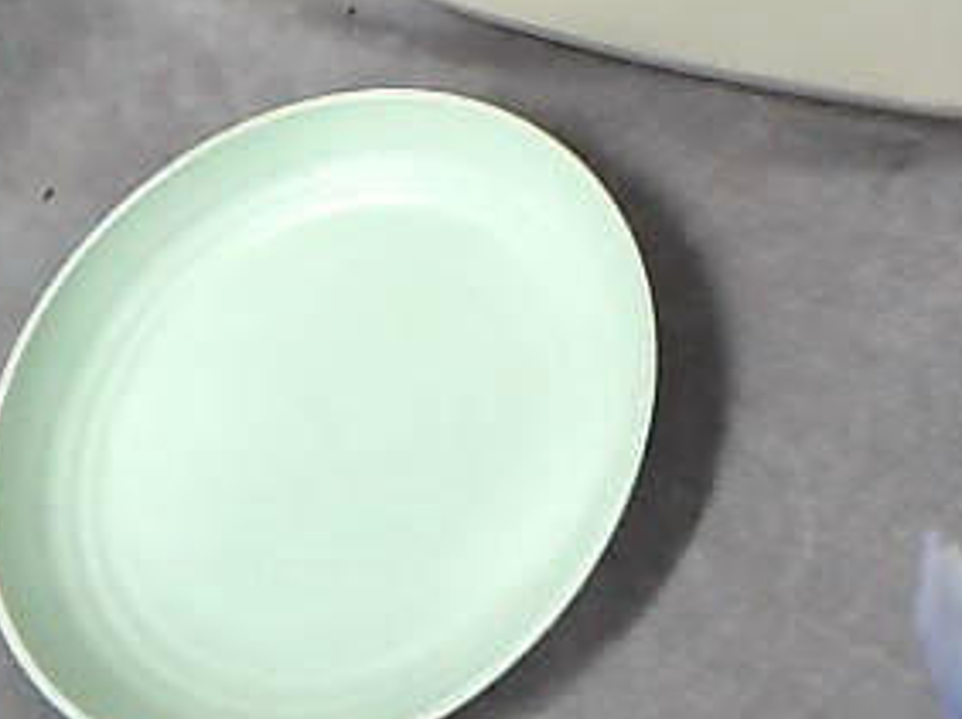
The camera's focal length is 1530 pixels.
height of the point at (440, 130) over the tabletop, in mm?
18 mm.
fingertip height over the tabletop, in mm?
231 mm.
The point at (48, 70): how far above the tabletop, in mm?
0 mm.
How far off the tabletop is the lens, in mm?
351 mm.
